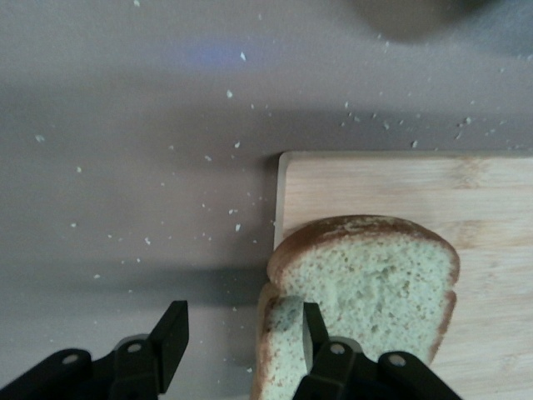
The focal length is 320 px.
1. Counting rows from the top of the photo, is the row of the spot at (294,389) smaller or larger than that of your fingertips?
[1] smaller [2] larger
[2] larger
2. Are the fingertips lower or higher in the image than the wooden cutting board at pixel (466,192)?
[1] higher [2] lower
[2] lower
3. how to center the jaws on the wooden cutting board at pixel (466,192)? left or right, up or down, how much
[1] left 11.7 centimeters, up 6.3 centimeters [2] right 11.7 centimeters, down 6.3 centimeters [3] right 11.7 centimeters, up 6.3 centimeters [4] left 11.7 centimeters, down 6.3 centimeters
[3] right 11.7 centimeters, up 6.3 centimeters
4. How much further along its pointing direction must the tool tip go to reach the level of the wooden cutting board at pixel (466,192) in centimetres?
1.4 centimeters
